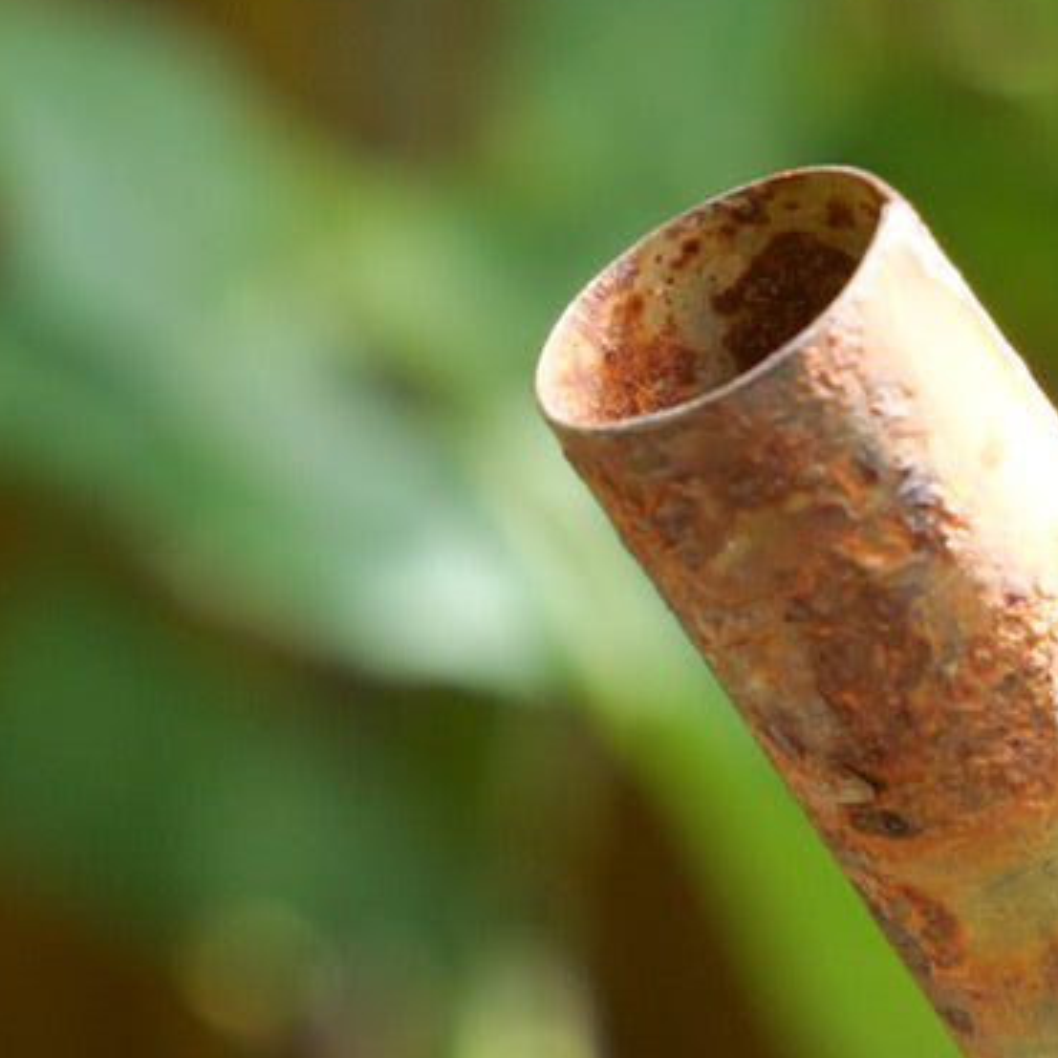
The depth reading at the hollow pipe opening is 0.229 meters.
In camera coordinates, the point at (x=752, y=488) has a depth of 0.210 meters.
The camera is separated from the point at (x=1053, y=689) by 0.217 meters.
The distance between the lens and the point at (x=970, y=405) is 0.214 meters.
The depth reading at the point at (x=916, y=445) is 0.212 meters.
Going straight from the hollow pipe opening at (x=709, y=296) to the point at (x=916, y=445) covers 0.021 meters.
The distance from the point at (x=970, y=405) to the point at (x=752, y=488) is 0.010 meters.
